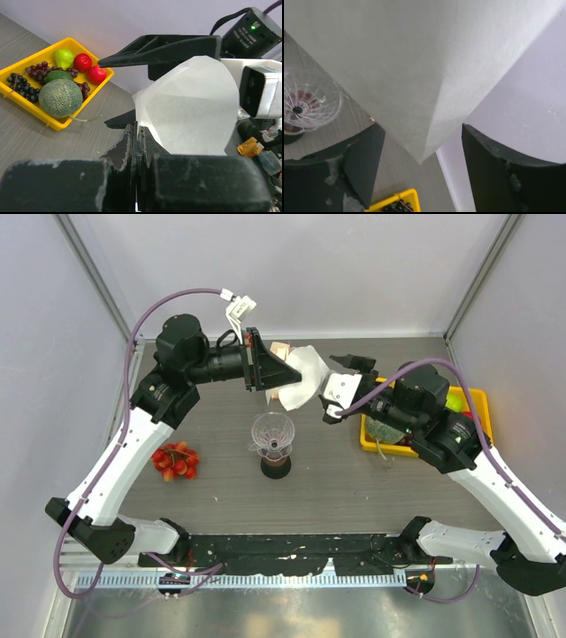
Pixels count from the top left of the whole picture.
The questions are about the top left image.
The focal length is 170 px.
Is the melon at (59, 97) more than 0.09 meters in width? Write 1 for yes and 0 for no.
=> 1
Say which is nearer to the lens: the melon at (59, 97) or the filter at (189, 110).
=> the filter
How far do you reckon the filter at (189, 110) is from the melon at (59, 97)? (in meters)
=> roughly 0.403 meters
